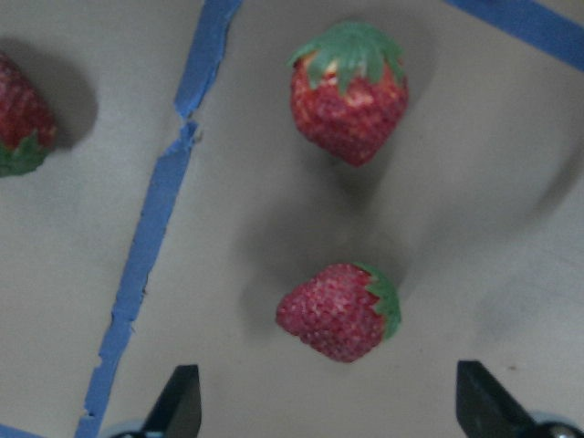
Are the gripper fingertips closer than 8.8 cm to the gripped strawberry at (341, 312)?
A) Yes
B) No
A) Yes
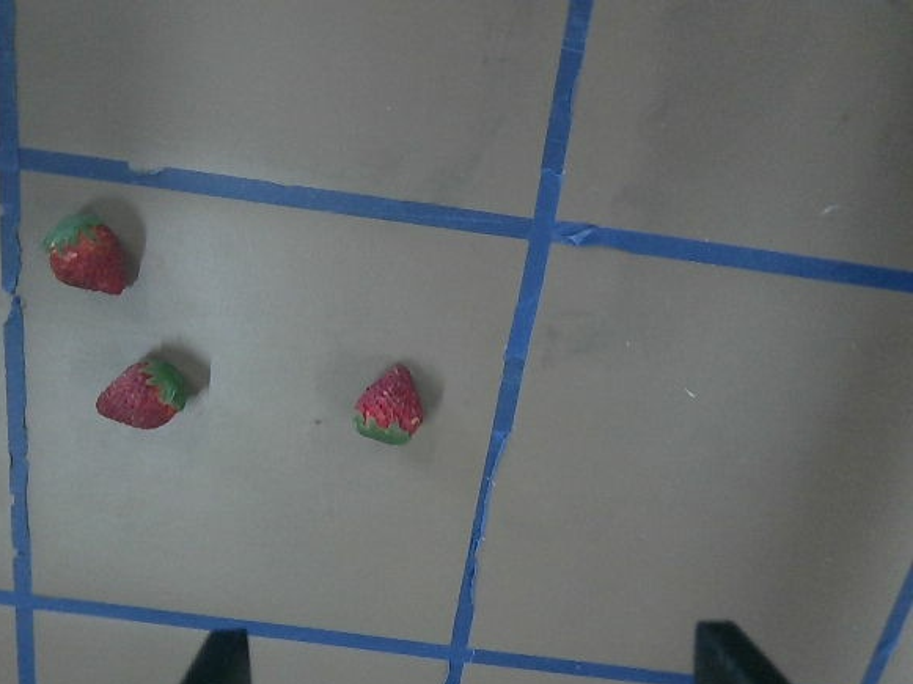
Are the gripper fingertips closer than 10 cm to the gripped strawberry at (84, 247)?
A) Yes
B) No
B) No
